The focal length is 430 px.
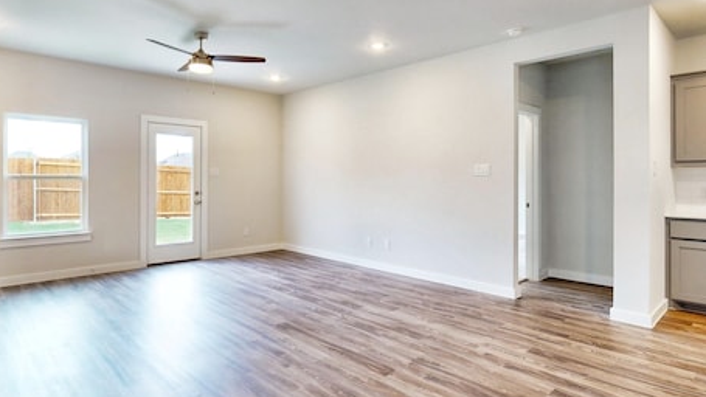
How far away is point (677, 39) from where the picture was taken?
183 inches

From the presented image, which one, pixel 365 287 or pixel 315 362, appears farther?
pixel 365 287

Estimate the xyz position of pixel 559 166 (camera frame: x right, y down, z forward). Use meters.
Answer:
(2.56, -0.41, 5.67)

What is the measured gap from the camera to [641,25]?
379cm

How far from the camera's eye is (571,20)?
13.3ft

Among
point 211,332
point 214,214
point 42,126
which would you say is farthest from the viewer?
point 214,214

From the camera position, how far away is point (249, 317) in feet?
12.9

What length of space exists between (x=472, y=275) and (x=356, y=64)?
9.59 ft

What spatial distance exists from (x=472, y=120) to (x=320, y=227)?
119 inches

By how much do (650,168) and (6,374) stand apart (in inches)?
200

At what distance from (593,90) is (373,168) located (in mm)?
2799

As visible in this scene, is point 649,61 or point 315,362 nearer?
point 315,362

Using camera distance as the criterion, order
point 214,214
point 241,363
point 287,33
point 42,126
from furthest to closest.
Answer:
point 214,214, point 42,126, point 287,33, point 241,363

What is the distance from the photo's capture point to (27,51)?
472cm

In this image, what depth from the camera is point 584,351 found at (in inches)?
133

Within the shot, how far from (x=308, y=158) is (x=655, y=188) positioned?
4.59 meters

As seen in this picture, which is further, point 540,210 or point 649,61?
point 540,210

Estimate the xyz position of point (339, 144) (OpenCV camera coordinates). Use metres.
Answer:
(-0.23, -0.82, 6.53)

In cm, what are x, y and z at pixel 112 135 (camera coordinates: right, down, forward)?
(-324, -85, 554)

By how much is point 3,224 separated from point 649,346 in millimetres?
6419

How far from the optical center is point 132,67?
547 centimetres

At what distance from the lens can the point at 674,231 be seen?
4.35 metres

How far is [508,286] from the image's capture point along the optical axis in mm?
4767
